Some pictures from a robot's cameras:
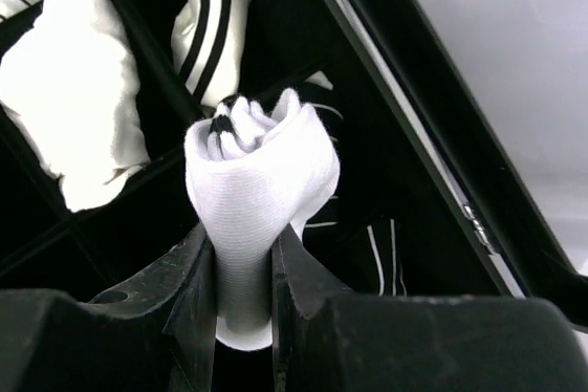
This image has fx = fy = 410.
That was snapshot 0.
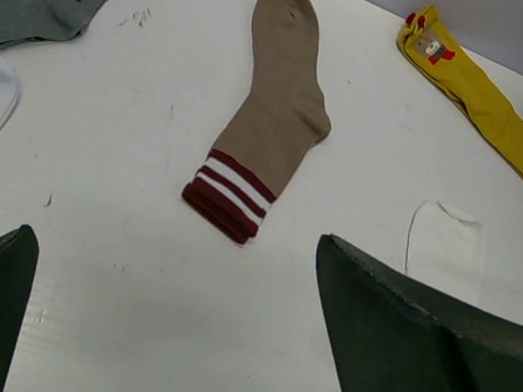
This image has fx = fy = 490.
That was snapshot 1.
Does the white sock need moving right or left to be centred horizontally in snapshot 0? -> right
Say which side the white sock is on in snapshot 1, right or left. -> right
